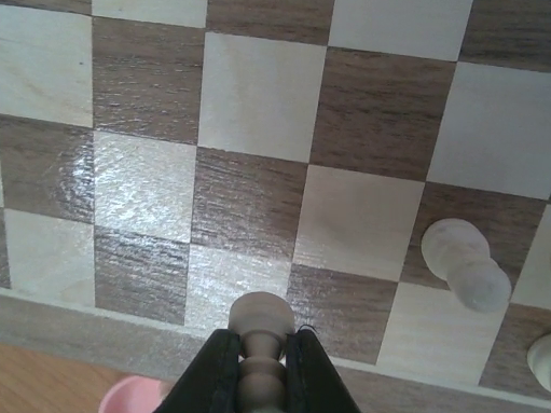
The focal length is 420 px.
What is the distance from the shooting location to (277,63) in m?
0.105

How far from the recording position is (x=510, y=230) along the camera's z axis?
112 millimetres

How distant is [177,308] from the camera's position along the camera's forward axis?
0.133 meters

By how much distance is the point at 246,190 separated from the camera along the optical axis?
117 millimetres

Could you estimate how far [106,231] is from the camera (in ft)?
0.418

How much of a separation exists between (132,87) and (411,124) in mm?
73

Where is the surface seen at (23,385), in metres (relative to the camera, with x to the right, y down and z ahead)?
(-0.115, 0.082, 0.187)

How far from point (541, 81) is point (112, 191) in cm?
11.5

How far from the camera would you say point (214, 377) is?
0.069 m

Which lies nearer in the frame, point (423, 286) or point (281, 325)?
point (281, 325)

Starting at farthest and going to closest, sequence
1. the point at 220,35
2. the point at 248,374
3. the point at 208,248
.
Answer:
the point at 208,248, the point at 220,35, the point at 248,374

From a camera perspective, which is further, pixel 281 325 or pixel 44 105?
pixel 44 105

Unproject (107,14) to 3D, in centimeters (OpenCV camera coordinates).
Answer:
(-4.3, -4.9, 10.6)

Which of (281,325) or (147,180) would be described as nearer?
(281,325)

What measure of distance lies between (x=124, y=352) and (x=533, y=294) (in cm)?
12.7

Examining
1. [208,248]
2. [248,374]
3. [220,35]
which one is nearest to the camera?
[248,374]

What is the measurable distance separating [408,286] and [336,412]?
0.222 ft

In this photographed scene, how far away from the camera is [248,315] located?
0.096 m

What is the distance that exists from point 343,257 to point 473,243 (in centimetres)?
3.4

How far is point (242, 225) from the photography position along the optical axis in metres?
0.121

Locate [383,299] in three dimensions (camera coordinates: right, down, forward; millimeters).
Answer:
(31, 27, 123)

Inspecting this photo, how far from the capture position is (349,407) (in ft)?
0.203

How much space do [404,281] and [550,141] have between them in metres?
0.051
